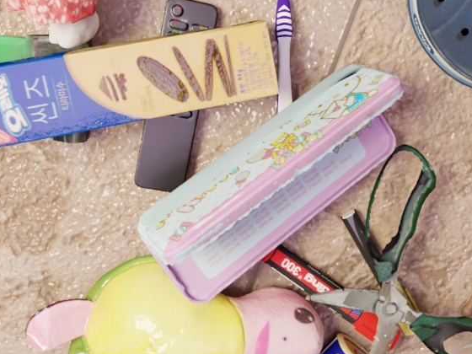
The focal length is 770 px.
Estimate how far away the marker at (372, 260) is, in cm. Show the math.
Edges: (345, 212), (413, 335)
Actual size across the view ≈ 12.1 cm
Size in the image = √((413 - 345)² + (335 - 212)²) = 141 px
Distance = focal length · actual size / size in the image = 770 · 12.1 / 141 = 66.1 cm
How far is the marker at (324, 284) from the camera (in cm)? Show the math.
Edges: (270, 251), (396, 344)
Actual size across the view ≈ 13.4 cm
Size in the image = √((396 - 270)² + (344 - 251)²) = 157 px
Distance = focal length · actual size / size in the image = 770 · 13.4 / 157 = 65.7 cm
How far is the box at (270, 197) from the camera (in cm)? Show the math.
Edges: (163, 267), (399, 79)
Actual size across the view ≈ 22.0 cm
Size in the image = √((399 - 163)² + (267 - 79)²) = 302 px
Distance = focal length · actual size / size in the image = 770 · 22.0 / 302 = 56.1 cm
